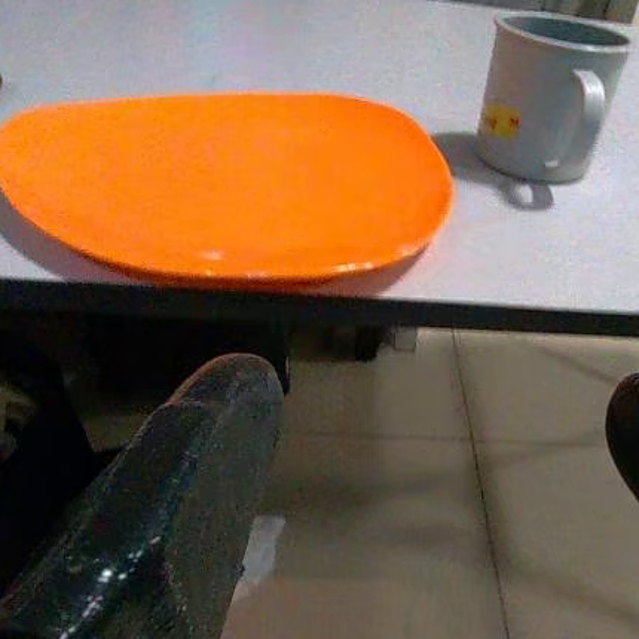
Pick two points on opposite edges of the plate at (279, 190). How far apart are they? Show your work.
Real size: about 20.9 cm
Opposite edges: (0, 190), (453, 190)
Size in the image = 453 - 0 = 453 px
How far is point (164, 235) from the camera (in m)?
0.27
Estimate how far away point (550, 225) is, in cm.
33.4
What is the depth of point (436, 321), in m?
0.27
